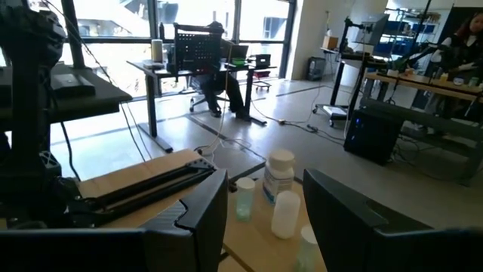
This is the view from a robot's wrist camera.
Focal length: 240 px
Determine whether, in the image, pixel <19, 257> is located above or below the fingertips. Below.
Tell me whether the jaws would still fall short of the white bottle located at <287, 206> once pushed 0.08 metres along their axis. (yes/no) Yes.
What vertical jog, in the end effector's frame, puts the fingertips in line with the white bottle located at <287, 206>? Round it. 0.14 metres down.
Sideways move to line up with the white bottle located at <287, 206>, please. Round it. 0.04 metres right.
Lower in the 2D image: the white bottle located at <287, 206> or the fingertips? The white bottle located at <287, 206>.
